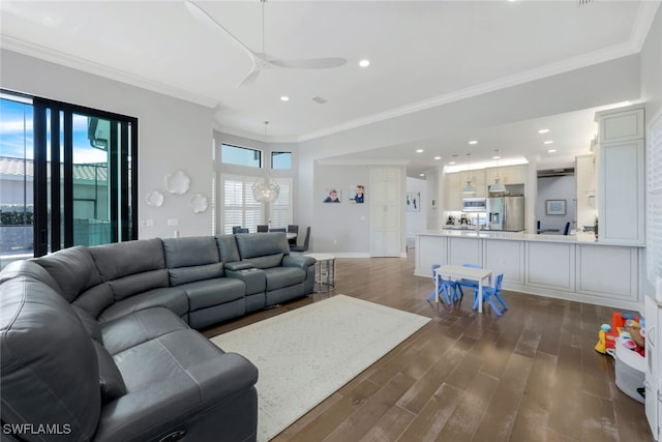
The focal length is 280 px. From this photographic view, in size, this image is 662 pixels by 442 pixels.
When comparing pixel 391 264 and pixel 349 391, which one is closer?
pixel 349 391

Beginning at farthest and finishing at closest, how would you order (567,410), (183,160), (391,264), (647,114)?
(391,264) > (183,160) > (647,114) > (567,410)

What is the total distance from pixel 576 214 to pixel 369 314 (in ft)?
21.6

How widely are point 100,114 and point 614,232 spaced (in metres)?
7.72

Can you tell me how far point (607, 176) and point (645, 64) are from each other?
1332 millimetres

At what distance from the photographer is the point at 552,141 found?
571 cm

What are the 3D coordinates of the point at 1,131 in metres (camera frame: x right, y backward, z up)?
(-4.28, -3.62, 1.16)

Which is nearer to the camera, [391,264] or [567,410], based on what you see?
[567,410]

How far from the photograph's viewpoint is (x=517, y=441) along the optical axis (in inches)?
66.0

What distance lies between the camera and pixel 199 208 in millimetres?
5363

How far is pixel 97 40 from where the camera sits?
3.62 metres

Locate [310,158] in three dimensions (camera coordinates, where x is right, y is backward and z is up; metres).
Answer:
(-0.58, -8.07, 1.80)

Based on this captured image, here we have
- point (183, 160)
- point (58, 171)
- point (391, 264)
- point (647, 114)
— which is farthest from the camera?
point (391, 264)

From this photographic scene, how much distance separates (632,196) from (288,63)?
15.1 feet

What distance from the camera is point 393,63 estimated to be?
4027 millimetres

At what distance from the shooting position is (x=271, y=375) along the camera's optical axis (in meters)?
2.35

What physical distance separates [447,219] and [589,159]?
388 centimetres

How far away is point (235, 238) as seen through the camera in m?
4.27

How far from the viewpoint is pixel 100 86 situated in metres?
4.34

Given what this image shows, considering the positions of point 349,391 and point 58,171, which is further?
point 58,171

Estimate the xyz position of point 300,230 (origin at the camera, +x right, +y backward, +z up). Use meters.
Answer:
(-0.92, -8.42, -0.28)

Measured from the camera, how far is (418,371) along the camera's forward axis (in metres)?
2.40

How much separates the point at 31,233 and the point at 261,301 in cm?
327
